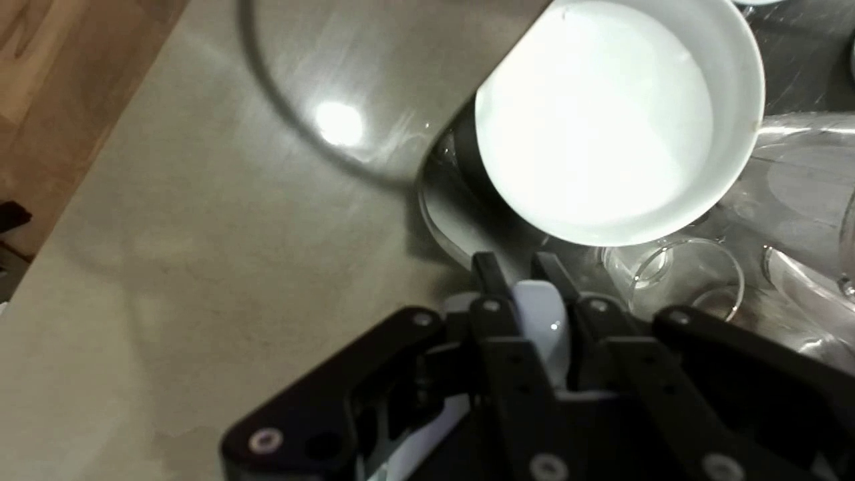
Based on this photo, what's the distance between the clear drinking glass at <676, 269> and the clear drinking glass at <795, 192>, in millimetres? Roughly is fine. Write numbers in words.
One hundred five millimetres

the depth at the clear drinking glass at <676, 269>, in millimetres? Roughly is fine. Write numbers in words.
Three hundred sixty-two millimetres

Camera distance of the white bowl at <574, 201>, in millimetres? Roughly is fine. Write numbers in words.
Three hundred seven millimetres

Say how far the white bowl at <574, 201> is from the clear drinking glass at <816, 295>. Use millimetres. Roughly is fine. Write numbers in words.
Two hundred eleven millimetres

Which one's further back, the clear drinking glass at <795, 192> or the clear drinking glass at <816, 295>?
The clear drinking glass at <816, 295>

